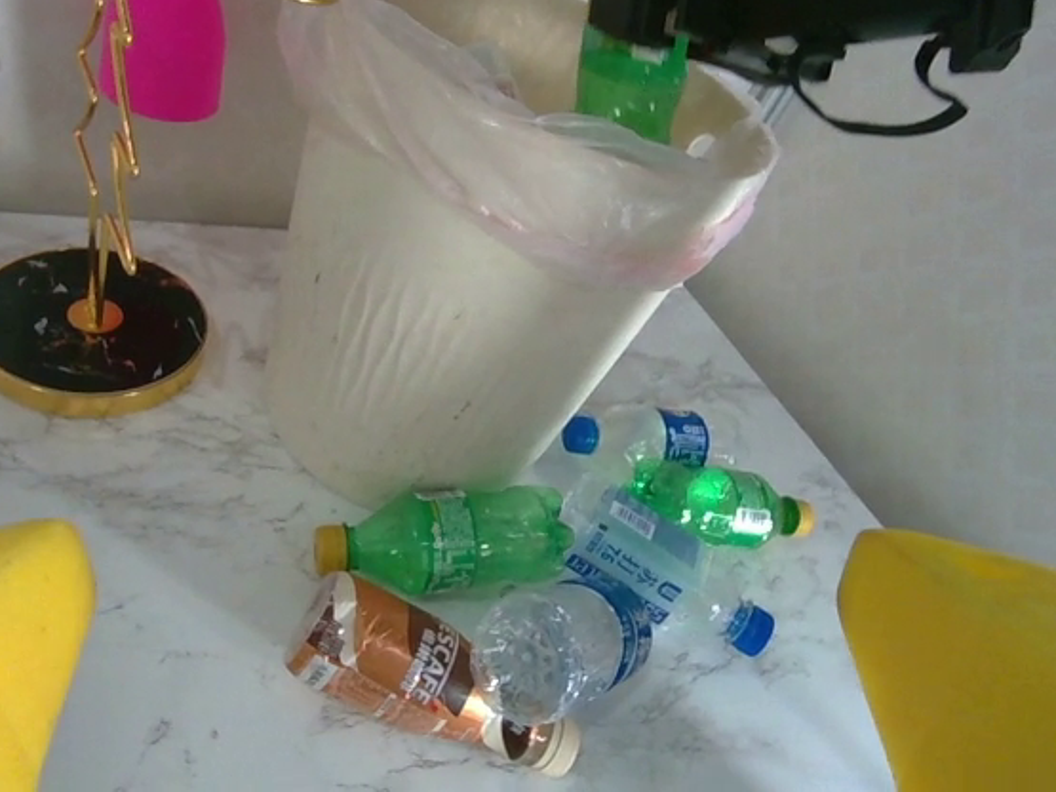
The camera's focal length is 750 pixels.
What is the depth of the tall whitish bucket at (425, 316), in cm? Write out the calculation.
Physical size ~ 23.2 cm
Opposite edges: (296, 90), (617, 358)
Apparent size = sqrt((617 - 296)**2 + (358 - 90)**2) = 418 px
Depth = focal length * physical size / apparent size = 750 * 23.2 / 418 = 41.6 cm
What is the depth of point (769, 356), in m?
0.871
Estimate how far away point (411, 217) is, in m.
0.356
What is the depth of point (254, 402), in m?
0.541
